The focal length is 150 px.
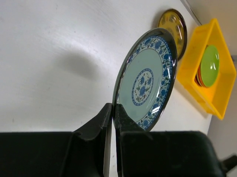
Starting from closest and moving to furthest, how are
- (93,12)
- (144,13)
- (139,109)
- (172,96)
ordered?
(139,109)
(93,12)
(144,13)
(172,96)

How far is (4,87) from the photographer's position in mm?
208

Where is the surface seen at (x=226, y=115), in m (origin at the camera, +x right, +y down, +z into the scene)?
(0.544, 0.126, 0.730)

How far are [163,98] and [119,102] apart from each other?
9.3 cm

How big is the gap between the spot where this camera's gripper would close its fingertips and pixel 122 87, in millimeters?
25

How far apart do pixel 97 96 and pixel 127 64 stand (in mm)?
172

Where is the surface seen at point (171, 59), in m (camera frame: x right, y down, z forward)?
(0.075, -0.045, 0.207)

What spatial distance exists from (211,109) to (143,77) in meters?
0.54

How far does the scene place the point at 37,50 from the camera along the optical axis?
22.7 centimetres

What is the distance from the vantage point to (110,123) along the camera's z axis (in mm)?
110

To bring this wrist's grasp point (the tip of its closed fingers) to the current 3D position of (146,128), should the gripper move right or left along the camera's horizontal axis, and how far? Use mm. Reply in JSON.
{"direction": "right", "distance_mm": 45}

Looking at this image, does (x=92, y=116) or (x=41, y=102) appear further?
(x=92, y=116)

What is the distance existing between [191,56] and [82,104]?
1.252ft

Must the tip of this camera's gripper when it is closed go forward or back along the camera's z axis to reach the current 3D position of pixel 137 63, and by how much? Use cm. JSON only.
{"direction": "forward", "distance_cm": 1.9}

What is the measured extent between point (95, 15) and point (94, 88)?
14.3cm

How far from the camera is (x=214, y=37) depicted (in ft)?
1.71

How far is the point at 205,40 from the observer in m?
0.45

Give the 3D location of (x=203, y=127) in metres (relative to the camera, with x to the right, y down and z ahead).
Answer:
(0.393, 0.173, 0.672)

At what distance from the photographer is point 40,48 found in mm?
230

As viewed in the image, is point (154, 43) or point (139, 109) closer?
point (154, 43)

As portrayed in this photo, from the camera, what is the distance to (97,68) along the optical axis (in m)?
0.30

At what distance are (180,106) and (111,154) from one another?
0.31m

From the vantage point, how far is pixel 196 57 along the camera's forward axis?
17.68 inches

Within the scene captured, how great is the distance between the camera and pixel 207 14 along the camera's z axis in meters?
0.50

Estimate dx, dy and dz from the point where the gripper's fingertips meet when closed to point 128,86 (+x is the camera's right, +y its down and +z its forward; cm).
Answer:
(1.7, -2.2, 2.1)

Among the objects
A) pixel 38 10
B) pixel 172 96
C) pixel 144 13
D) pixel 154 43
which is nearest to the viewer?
pixel 154 43
